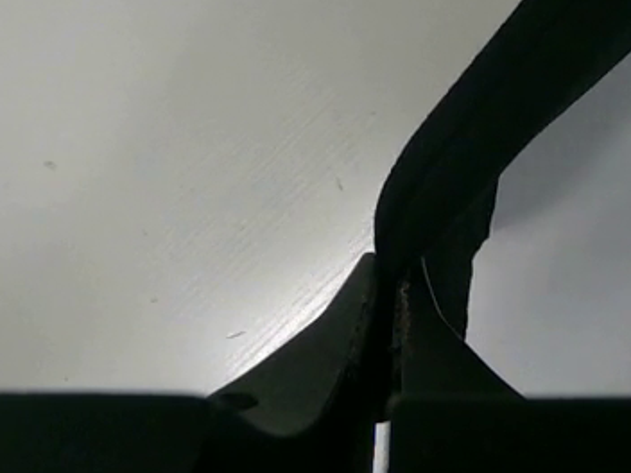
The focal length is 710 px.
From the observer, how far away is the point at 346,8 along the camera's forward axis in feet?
1.482

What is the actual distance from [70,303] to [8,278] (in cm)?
4.7

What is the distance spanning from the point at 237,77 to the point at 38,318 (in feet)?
0.669

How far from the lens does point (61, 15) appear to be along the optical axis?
49.5 cm

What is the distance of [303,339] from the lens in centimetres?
10.0

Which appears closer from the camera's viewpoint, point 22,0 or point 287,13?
point 287,13

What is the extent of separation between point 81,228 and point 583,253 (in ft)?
1.063

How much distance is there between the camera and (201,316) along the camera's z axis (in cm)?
46.9

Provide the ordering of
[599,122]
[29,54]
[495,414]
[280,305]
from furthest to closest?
1. [29,54]
2. [280,305]
3. [599,122]
4. [495,414]

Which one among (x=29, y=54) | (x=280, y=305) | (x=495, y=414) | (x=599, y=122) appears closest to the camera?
(x=495, y=414)

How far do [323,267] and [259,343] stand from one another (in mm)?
63

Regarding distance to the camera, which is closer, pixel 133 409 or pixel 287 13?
pixel 133 409

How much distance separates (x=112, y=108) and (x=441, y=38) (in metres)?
0.223

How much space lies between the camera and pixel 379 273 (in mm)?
132

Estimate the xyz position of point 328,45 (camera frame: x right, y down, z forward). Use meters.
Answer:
(0.009, -0.124, 0.454)

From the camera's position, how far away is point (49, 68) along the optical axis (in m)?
0.496

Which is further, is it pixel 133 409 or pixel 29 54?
pixel 29 54

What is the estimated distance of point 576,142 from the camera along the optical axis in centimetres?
41.8

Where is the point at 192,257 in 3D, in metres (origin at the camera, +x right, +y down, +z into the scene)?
(-0.077, 0.013, 0.471)

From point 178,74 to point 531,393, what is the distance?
30.5 centimetres

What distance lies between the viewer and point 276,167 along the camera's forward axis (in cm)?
46.0

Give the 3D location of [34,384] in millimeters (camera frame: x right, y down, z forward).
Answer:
(-179, 95, 493)

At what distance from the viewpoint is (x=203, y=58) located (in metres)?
0.472
